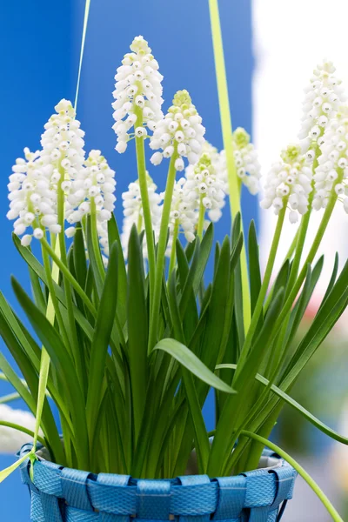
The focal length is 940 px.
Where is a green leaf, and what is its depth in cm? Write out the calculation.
Location: (137, 328)
Opposite edges: (134, 225), (136, 439)
Size in pixels = √((136 − 134)² + (439 − 225)²) = 214 px
Physical size ≈ 9.2 cm
Distance = focal length × physical size ÷ size in pixels = 940 × 9.2 ÷ 214 = 40.4 cm
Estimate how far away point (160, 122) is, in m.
0.419
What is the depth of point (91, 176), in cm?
43.0
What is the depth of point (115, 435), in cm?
45.0
